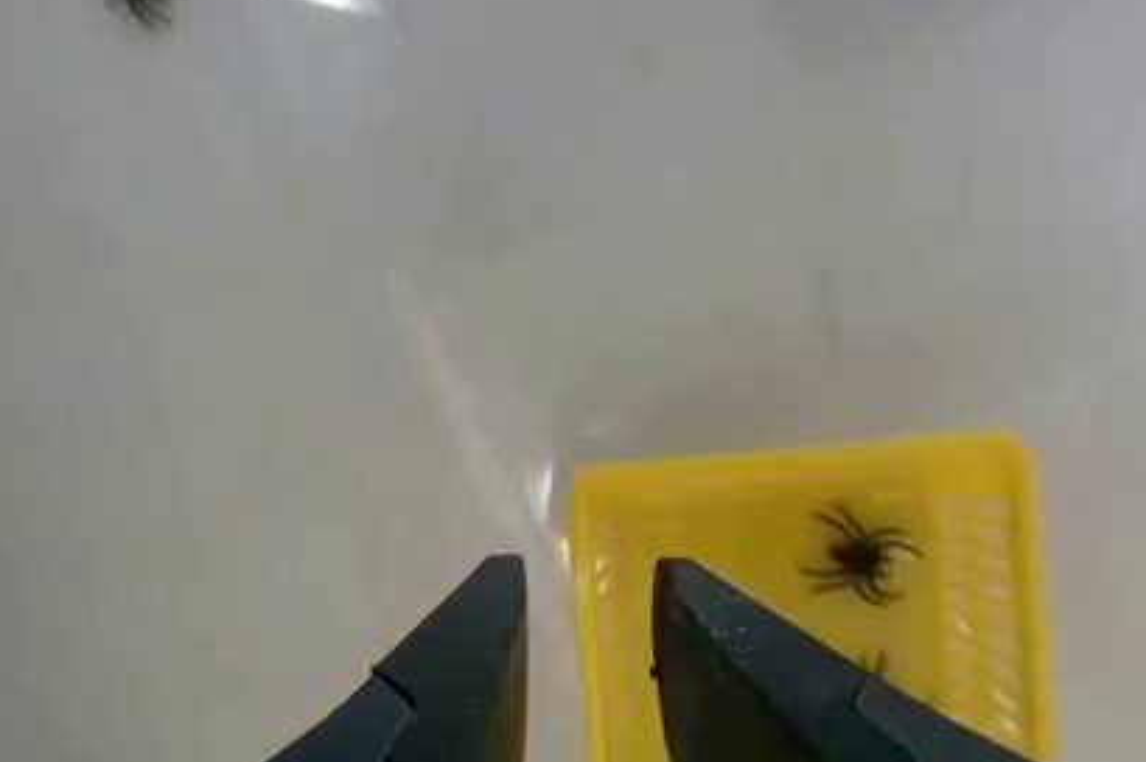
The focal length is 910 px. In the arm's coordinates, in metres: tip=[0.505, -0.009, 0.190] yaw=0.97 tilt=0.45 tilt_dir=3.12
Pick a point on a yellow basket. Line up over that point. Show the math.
Yellow basket: at (811, 586)
Spot straight below the gripper: (705, 522)
Offset right in the picture ≈ 0.032 m
Offset up in the picture ≈ -0.020 m
Picture right, in the arm's axes = (cos(yaw), sin(yaw)) = (cos(0.97), sin(0.97)) = (0.565, 0.825)
Picture up, in the arm's axes = (-sin(yaw), cos(yaw)) = (-0.825, 0.565)
Move = offset right × picture right + offset up × picture up = 0.032 × (0.565, 0.825) + (-0.020) × (-0.825, 0.565) = (0.035, 0.015) m
Goal = tip + move = (0.505, -0.009) + (0.035, 0.015) = (0.540, 0.006) m
Distance to move = √(0.035² + 0.015²) = 0.038 m
Lined up to begin with (within 0.02 m)? 0.038 ≥ 0.02, so no
